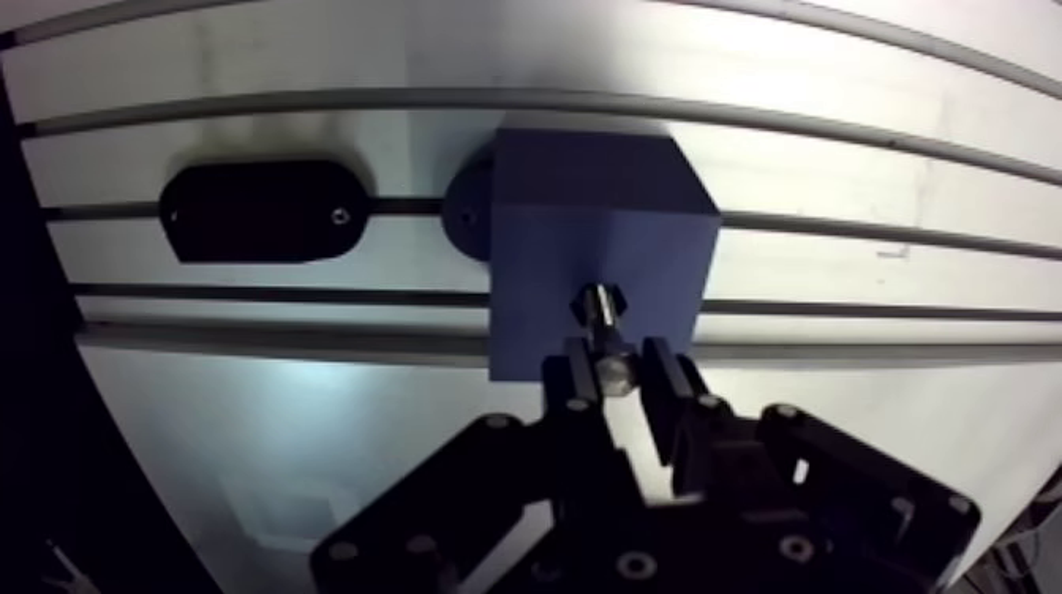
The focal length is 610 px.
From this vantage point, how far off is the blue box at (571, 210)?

Around 0.187 metres

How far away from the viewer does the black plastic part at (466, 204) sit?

Around 0.251 metres

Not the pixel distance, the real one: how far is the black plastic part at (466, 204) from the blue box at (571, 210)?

Around 0.074 metres

